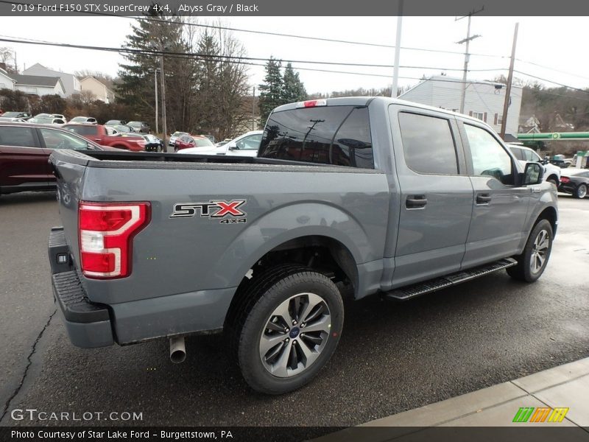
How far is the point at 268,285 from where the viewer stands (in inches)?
88.0

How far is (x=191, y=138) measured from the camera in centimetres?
2006

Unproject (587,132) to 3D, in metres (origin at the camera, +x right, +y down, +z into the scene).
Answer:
(36.47, -10.96, 45.47)

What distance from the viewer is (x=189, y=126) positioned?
4578 centimetres

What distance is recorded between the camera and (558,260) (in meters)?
5.95

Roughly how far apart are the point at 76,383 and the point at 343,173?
89.6 inches

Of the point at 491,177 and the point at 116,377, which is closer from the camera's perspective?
the point at 116,377

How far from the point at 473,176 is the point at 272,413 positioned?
8.95ft

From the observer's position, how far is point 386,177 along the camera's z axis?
107 inches

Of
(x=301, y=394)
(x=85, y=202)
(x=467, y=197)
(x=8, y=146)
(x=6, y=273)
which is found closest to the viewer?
(x=85, y=202)

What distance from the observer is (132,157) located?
351cm

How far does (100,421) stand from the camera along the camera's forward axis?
6.98ft

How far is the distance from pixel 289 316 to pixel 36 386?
1732 mm

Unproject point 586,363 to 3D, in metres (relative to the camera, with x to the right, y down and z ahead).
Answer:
(2.34, 1.14, 2.92)

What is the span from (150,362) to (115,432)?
0.68 meters

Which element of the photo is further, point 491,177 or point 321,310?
point 491,177

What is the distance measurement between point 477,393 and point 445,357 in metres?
0.47

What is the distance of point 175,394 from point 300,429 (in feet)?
2.78

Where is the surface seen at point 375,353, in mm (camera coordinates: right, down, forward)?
(655, 1074, 2967)

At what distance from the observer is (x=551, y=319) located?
3729 mm

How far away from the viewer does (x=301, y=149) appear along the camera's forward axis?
134 inches

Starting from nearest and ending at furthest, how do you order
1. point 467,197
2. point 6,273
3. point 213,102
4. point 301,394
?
point 301,394, point 467,197, point 6,273, point 213,102

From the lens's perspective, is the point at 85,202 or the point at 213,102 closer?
the point at 85,202
